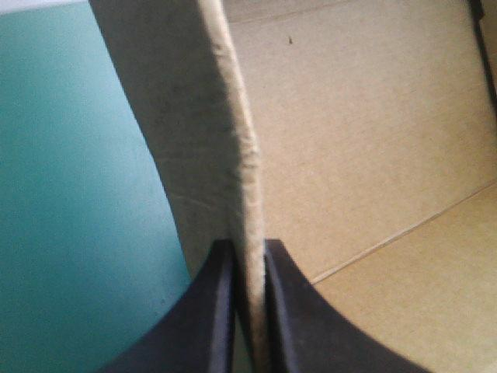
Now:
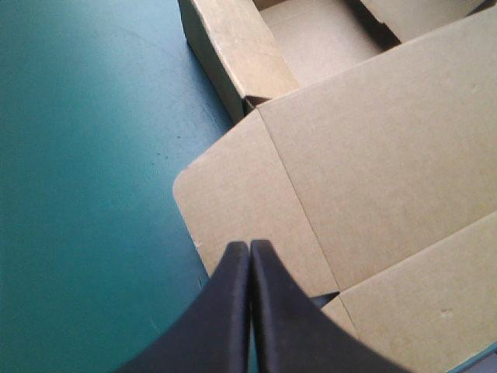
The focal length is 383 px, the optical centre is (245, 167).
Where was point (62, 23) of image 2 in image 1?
[53, 121]
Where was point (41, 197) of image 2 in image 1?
[15, 353]
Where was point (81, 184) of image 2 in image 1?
[64, 338]
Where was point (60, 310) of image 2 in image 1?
out of view
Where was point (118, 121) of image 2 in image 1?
[112, 255]
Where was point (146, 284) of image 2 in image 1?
out of view
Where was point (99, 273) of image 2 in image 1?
out of view
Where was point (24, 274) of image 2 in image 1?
out of view
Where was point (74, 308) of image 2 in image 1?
out of view
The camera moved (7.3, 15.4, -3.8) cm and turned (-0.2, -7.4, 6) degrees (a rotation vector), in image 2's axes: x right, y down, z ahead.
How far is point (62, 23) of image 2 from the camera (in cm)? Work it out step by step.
Same point in image 1: (53, 121)
Lens distortion: small
Corrected for the turn = (53, 121) rotated by (0.2, 7.4, -6) degrees = (108, 139)
Shift in y = 139 − 23 = 116 px
Pixels from centre = 139 − 167 = -28 px
Depth = (focal length × move down − pixels from centre × move ahead) ÷ shift = (383 × 15.4 − (-28) × (-3.8)) ÷ 116 = (5898.2 − 106.4) ÷ 116 = 5791.8 ÷ 116 = 49.9 cm
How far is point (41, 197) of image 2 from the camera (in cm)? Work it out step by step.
Same point in image 1: (15, 353)
Lens distortion: small
Corrected for the turn = (15, 353) rotated by (0.2, 7.4, -6) degrees = (97, 359)
Shift in y = 359 − 197 = 162 px
Pixels from centre = 359 − 167 = 192 px
Depth = (focal length × move down − pixels from centre × move ahead) ÷ shift = (383 × 15.4 − 192 × (-3.8)) ÷ 162 = (5898.2 − (-729.6)) ÷ 162 = 6627.8 ÷ 162 = 40.9 cm
